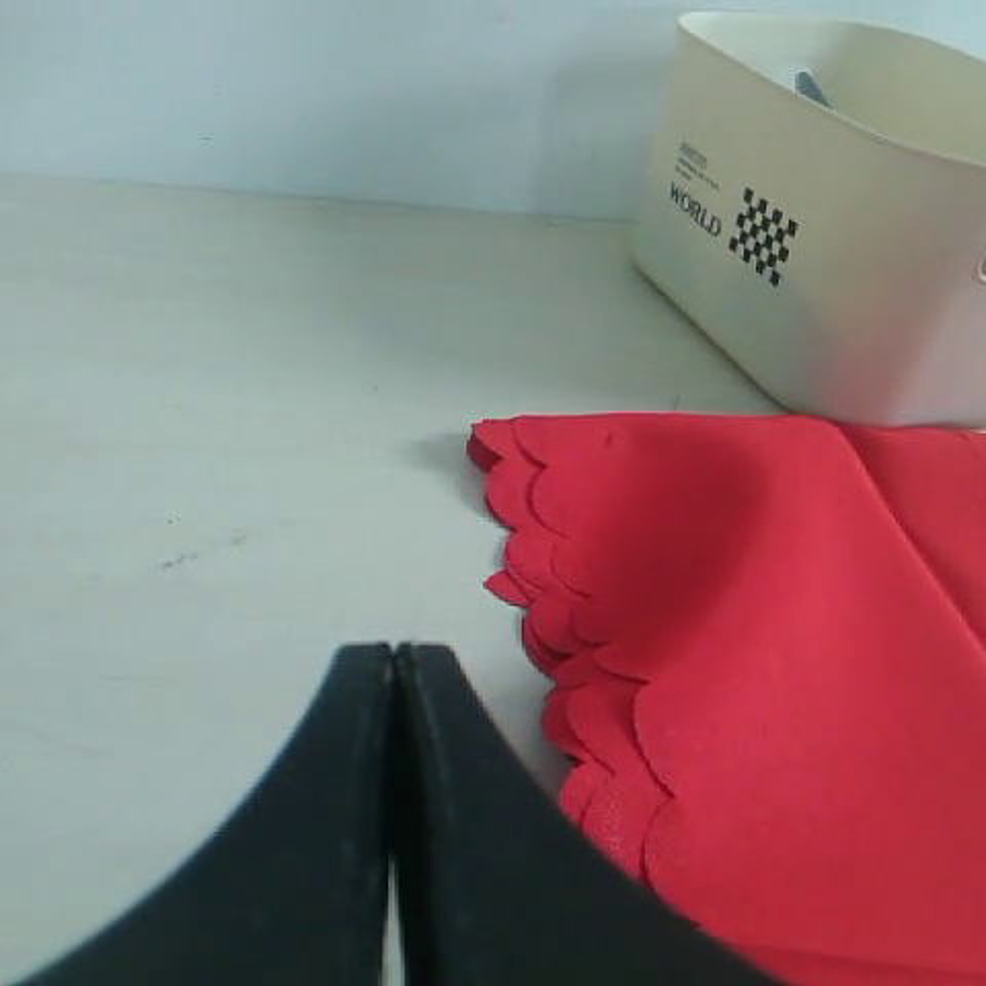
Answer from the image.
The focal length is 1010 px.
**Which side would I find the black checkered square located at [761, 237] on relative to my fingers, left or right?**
right

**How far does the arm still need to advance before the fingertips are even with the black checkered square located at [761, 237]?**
approximately 16.1 in

